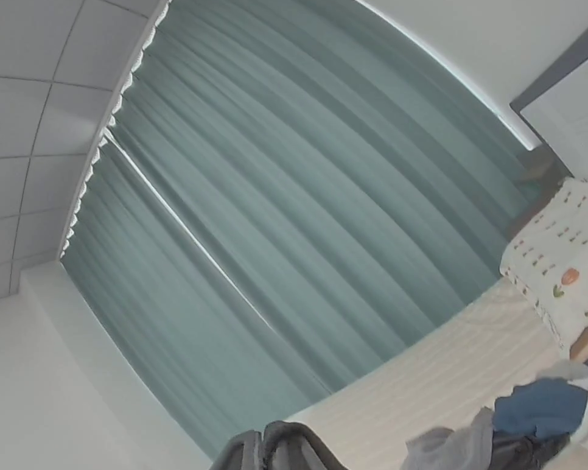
How much farther from the viewer is point (x=105, y=223) than point (x=312, y=121)?
=> 81 cm
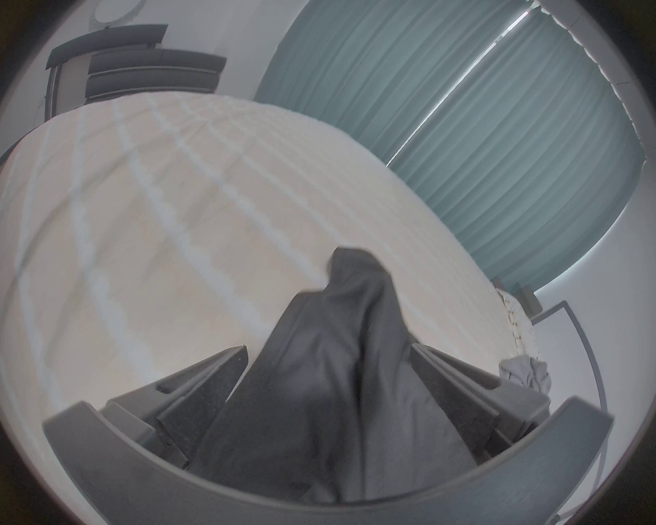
How much farther from the viewer is point (x=300, y=231) than point (x=238, y=340)?
=> 9 cm
